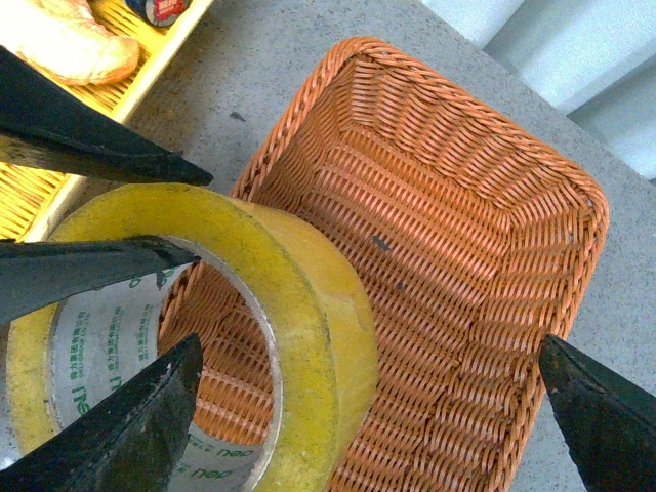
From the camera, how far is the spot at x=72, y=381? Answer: It's about 117 mm away.
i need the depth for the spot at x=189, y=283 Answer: Depth: 234 mm.
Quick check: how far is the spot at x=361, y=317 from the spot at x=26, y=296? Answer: It's about 79 mm.
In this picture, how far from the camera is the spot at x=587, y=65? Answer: Maybe 356 mm.
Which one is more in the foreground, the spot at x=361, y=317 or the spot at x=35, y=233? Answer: The spot at x=361, y=317 is closest.
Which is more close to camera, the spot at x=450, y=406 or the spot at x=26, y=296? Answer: It looks like the spot at x=26, y=296 is nearer.
